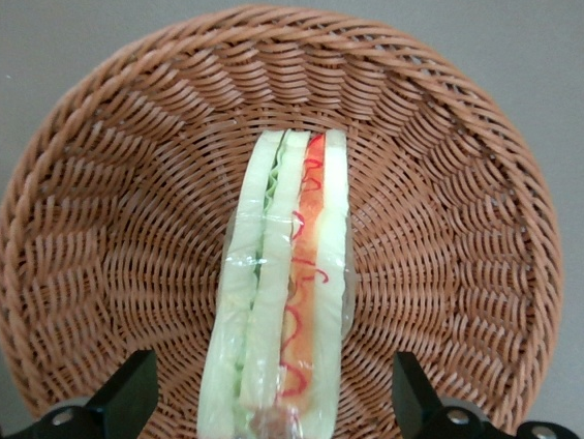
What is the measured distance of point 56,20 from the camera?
0.779 feet

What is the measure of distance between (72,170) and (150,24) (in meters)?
0.097

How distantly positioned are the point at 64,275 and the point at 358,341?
0.177 metres

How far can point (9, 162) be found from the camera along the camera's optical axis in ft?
0.819

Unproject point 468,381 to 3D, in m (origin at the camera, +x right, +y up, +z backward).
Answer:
(0.104, -0.096, -0.229)

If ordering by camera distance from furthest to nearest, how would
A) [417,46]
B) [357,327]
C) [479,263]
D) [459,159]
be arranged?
[357,327], [479,263], [459,159], [417,46]

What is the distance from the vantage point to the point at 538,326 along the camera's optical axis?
0.199 metres

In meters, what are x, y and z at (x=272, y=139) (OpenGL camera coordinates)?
(-0.010, 0.041, -0.207)

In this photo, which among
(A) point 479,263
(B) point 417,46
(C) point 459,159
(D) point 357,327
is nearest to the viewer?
(B) point 417,46

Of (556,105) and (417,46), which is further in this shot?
(556,105)

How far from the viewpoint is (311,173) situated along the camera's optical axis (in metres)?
0.190

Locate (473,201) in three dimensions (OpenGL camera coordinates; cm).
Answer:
(10.0, 1.0, -21.6)

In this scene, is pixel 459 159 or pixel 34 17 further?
pixel 34 17

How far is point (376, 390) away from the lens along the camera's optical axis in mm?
256

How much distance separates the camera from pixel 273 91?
221 millimetres

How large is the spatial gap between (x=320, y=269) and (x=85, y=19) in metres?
0.203

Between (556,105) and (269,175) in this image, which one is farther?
(556,105)

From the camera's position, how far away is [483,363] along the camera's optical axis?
225mm

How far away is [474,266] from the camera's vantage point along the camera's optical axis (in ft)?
0.763

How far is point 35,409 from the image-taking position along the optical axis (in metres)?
0.215

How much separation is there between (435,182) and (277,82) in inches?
4.20

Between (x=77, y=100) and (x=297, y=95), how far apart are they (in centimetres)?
10.8

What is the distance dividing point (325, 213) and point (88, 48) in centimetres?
17.7
